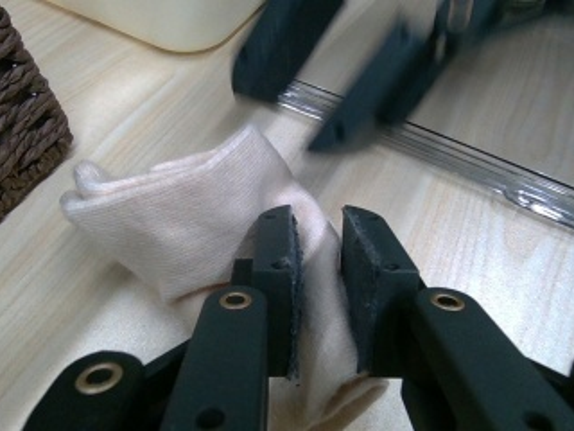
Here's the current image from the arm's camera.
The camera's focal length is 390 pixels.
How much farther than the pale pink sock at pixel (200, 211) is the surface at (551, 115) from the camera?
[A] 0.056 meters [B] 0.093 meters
[B]
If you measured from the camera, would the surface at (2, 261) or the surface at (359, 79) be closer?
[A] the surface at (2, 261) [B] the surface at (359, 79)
[B]
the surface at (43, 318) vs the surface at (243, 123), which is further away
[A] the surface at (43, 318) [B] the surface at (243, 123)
[B]
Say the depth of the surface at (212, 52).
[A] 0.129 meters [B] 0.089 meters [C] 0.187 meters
[C]
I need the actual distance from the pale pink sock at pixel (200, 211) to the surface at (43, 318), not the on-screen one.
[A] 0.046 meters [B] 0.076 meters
[B]
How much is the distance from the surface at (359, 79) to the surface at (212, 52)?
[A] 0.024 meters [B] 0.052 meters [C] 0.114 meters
[C]
